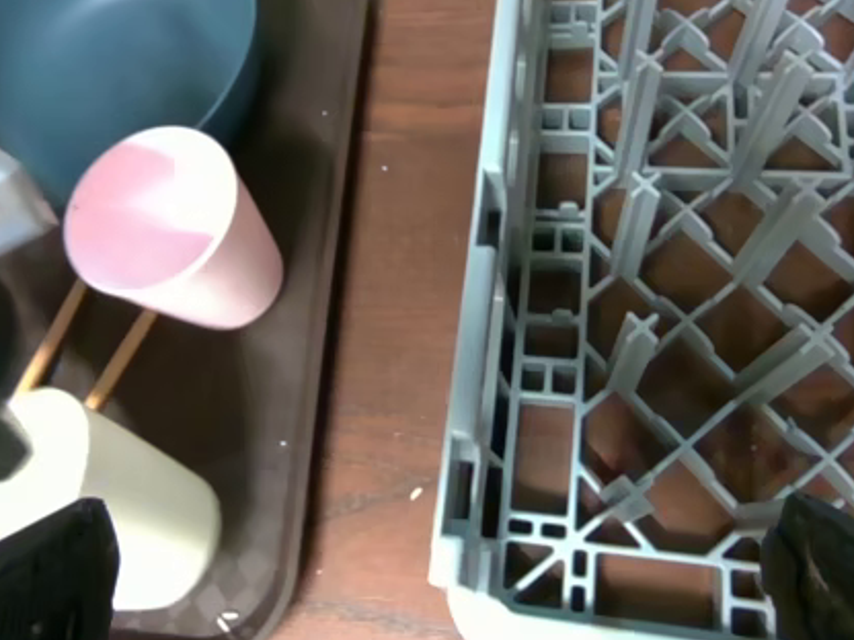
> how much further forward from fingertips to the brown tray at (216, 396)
21.1 centimetres.
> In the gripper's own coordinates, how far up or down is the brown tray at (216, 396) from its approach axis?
Down 10.6 centimetres.
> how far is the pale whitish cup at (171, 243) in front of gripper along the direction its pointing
22.1 centimetres.
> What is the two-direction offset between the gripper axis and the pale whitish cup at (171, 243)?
Left 12.2 centimetres, down 2.8 centimetres.
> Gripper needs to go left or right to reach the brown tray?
Left.
